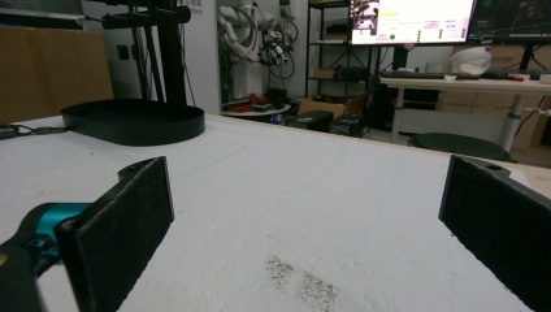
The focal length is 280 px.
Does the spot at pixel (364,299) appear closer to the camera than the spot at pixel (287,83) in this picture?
Yes.
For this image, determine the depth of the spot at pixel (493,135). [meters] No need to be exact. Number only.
1.5
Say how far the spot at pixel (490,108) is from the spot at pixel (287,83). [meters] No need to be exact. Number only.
1.9
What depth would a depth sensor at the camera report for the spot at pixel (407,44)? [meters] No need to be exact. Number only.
1.5
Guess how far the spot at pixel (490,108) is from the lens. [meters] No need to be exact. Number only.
2.2
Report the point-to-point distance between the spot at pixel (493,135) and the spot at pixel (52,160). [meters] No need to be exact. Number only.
1.9
